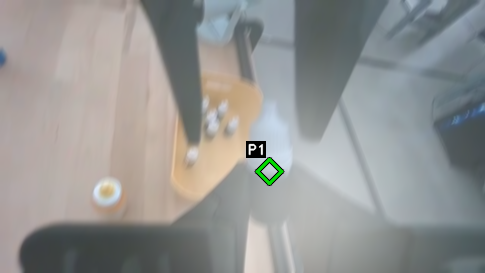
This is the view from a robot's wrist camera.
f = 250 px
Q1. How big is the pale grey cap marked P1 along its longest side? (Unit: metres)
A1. 0.028 m

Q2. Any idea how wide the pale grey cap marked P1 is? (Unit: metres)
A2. 0.016 m

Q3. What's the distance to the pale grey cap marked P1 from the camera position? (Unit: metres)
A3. 0.093 m

